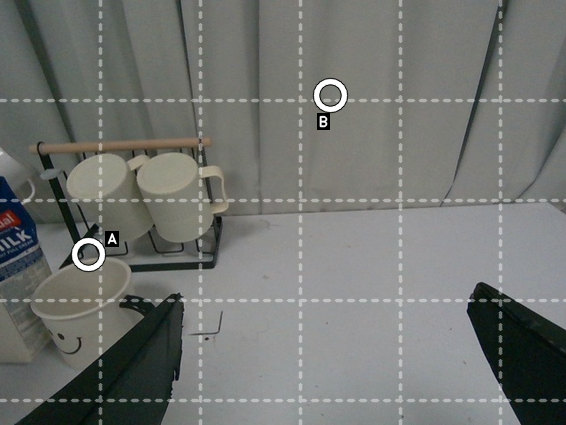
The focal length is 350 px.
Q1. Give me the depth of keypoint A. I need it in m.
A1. Roughly 0.538 metres from the viewpoint.

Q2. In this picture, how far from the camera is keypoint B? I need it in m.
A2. Roughly 0.516 metres.

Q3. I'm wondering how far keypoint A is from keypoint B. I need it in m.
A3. Somewhere around 0.438 metres.

